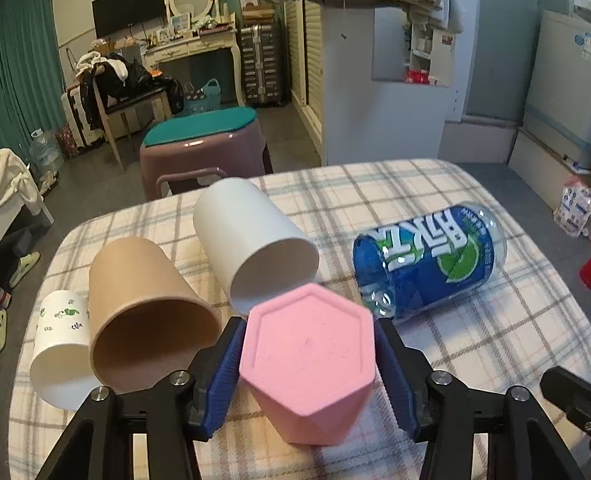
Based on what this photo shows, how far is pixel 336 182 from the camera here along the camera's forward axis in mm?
331

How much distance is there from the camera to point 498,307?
0.629ft

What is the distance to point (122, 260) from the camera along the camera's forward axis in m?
0.16

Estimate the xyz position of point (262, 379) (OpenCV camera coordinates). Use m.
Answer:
(-0.011, 0.046, 0.086)

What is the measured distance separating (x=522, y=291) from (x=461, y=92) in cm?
132.0

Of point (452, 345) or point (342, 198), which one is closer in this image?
point (452, 345)

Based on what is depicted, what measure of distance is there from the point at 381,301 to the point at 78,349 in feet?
0.70

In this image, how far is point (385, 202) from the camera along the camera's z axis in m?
0.30

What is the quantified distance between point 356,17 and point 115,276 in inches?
44.34

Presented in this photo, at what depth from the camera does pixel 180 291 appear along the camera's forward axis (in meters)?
0.15

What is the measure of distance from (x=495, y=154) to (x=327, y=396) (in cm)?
181.9

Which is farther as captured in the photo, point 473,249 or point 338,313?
point 473,249

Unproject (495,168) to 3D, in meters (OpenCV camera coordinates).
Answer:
(1.179, -0.445, 1.343)

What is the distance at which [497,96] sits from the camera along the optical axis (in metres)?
1.09

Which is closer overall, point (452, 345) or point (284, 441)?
point (284, 441)

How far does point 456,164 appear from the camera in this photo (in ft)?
4.42

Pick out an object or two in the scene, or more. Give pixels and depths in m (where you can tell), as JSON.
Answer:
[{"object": "pink hexagonal cup", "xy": [308, 351], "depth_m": 0.092}, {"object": "plaid tablecloth", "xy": [481, 351], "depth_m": 0.168}, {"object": "tan cup", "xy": [145, 305]}]

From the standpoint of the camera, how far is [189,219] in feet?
0.99
